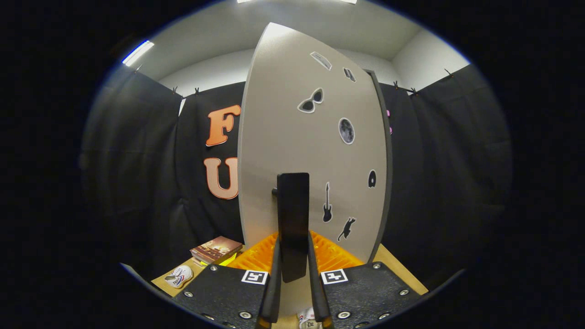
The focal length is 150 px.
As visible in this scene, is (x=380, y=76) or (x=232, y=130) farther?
(x=380, y=76)

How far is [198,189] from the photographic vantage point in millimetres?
882

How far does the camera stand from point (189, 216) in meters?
0.824

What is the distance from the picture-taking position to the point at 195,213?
0.853 metres

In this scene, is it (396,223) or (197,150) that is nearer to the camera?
(396,223)

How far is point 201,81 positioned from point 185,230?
1.480m

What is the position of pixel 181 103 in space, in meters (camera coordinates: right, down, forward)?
(-0.987, -0.658, 0.866)

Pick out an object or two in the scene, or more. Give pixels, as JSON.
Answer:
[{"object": "sticker-covered cabinet door", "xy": [292, 137]}, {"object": "desk", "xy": [161, 283]}, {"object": "white shoe", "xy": [179, 276]}]

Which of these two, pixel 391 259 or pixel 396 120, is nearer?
pixel 391 259

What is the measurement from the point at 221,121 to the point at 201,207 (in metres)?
0.701

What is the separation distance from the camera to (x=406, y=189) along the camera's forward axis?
0.741 metres

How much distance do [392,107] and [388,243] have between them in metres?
1.035

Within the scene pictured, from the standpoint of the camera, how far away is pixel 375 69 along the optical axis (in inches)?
39.26

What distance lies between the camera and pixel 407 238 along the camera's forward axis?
0.721 metres

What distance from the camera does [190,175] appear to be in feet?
2.856

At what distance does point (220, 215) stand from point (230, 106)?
851mm

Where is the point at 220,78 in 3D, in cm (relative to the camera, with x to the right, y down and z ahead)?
(-65.6, -90.8, 93.2)

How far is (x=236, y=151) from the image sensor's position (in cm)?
84.9
